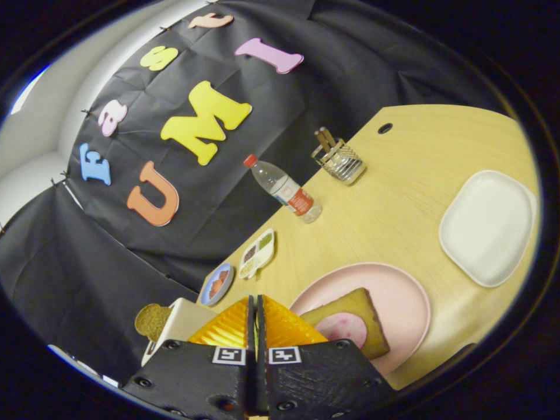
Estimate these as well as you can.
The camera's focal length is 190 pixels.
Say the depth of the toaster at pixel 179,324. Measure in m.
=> approx. 0.209 m
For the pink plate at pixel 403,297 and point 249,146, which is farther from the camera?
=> point 249,146
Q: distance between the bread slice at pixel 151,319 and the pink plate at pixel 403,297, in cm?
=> approx. 37.6 cm
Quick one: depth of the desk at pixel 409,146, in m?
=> approx. 0.350 m
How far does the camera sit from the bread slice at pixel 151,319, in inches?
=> approx. 8.0 in
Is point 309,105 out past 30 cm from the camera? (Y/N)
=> Y
